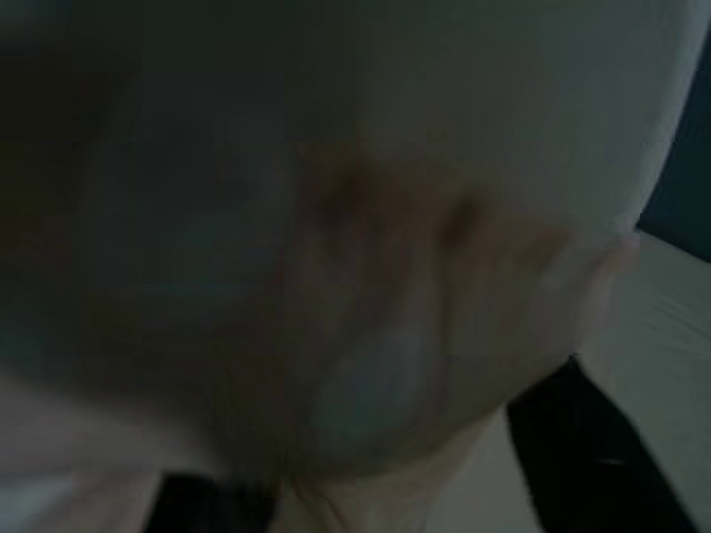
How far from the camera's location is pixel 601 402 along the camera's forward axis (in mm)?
72

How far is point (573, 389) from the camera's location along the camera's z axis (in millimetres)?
74

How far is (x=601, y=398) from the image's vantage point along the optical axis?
73mm
